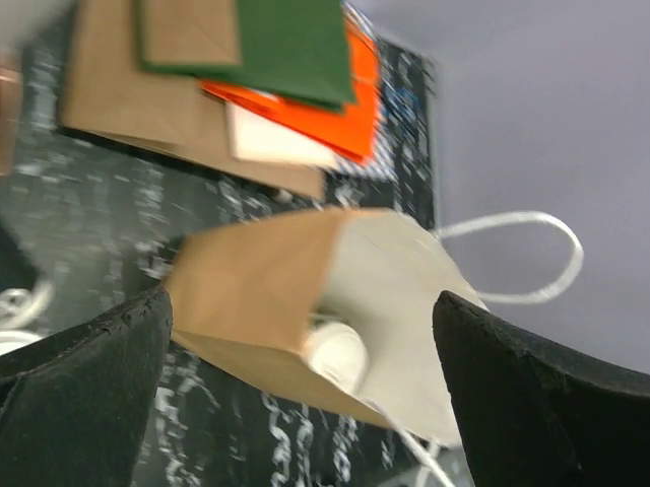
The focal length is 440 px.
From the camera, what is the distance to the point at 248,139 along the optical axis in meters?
0.50

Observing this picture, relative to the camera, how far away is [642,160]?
2.091 feet

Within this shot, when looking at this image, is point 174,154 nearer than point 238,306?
No

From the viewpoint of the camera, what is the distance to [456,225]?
2.794 feet

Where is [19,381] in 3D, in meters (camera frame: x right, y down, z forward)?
(-0.052, 0.024, 0.072)

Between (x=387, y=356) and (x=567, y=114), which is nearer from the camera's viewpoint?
(x=387, y=356)

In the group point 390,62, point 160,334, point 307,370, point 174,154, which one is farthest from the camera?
point 390,62

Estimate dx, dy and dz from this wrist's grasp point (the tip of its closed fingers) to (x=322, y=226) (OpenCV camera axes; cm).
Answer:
(0.6, -3.0, 14.5)

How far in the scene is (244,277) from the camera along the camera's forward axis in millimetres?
344

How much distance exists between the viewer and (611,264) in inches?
26.04

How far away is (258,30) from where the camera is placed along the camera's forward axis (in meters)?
0.49

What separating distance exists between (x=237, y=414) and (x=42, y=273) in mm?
271

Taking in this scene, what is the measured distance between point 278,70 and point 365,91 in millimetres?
162

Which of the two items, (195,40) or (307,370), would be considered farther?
(195,40)

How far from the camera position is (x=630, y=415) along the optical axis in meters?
0.06

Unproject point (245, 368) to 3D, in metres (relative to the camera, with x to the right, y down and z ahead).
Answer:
(-0.072, 0.113, 0.392)

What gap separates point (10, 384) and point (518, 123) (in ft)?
2.73

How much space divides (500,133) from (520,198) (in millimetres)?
125

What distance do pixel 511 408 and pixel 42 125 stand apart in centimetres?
45.7

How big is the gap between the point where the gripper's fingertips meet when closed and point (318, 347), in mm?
295

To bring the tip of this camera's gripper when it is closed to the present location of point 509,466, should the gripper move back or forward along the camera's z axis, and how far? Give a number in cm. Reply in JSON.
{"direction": "back", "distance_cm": 5.3}

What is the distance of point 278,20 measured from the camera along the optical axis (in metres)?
0.52

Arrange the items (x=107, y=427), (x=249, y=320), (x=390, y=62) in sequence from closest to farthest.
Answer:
(x=107, y=427), (x=249, y=320), (x=390, y=62)

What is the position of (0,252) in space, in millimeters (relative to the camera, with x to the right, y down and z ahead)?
(-235, 6, 306)

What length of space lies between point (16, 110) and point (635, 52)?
0.79 metres

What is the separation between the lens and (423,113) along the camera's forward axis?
82.4 centimetres

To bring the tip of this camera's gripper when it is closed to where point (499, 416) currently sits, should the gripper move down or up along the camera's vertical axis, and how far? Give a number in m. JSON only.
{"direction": "down", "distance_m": 0.020}
